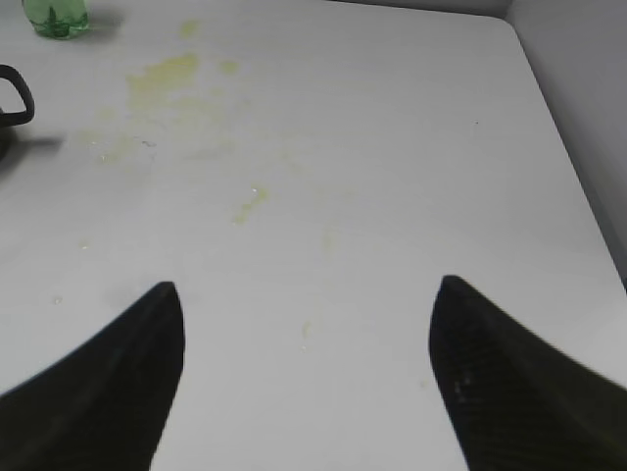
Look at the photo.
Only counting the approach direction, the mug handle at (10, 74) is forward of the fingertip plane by 0.297 m.
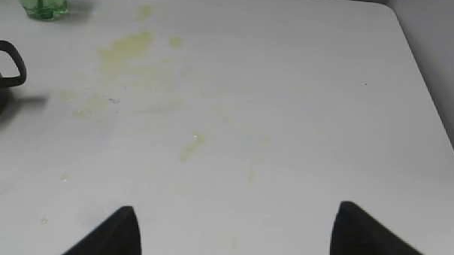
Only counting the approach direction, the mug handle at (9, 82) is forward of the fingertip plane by 0.298 m.
